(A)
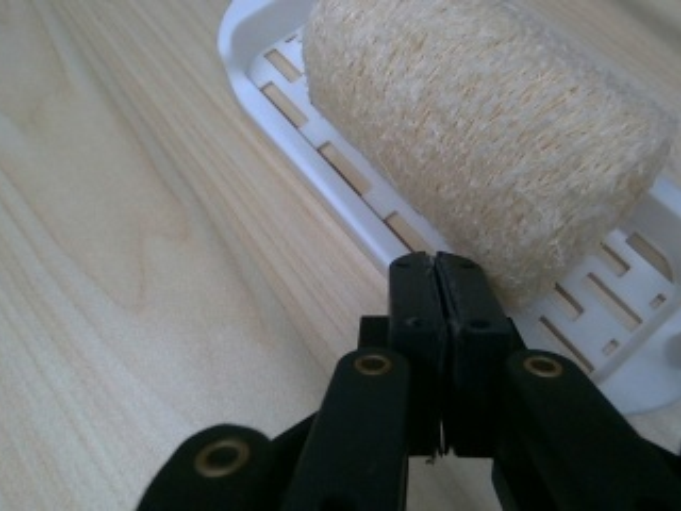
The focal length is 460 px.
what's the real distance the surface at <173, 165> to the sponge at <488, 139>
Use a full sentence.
The sponge at <488, 139> lies at a distance from the surface at <173, 165> of about 9.9 centimetres.
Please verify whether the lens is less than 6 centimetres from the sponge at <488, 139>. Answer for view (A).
no
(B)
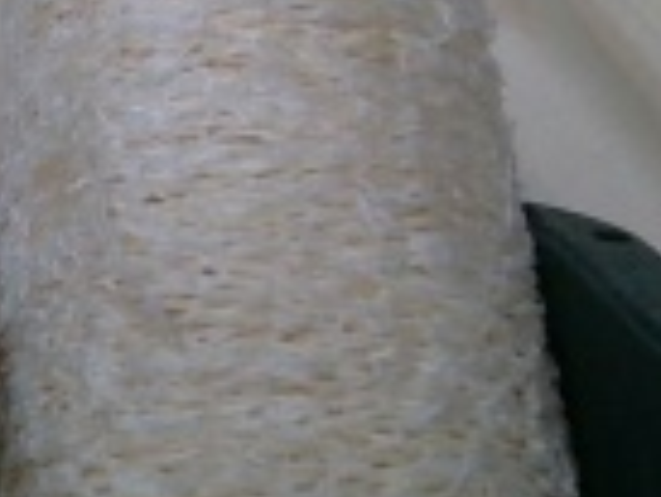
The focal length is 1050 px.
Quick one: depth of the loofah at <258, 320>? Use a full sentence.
From the viewpoint of this photo, the loofah at <258, 320> is 6.0 centimetres away.
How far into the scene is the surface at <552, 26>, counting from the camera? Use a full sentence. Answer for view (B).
From the lens, the surface at <552, 26> is about 17.1 centimetres away.
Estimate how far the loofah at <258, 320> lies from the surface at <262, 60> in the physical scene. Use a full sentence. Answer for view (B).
The 3D distance between the surface at <262, 60> and the loofah at <258, 320> comes to 1.7 centimetres.
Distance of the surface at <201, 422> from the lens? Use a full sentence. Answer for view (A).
The camera sees the surface at <201, 422> at a depth of 11.9 centimetres.
